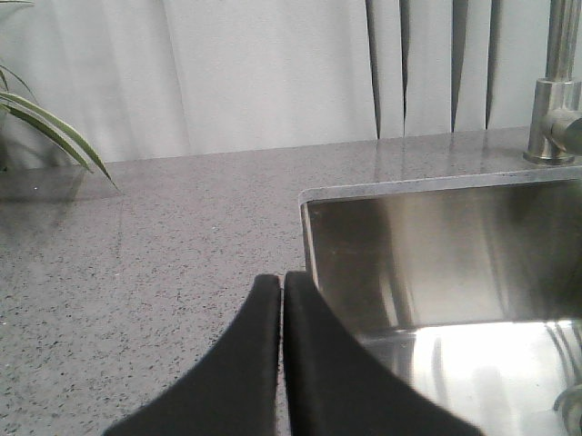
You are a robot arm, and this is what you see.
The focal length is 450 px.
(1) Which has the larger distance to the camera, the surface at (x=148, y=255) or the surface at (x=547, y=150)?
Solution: surface at (x=547, y=150)
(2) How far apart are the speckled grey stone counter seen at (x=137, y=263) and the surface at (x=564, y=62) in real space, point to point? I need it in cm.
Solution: 47.0
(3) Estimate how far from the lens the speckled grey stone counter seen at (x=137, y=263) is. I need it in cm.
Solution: 38.1
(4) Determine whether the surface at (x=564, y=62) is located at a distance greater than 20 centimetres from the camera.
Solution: yes
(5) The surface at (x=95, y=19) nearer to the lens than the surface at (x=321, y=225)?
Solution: no
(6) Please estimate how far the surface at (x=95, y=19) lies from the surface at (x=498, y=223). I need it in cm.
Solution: 55.2
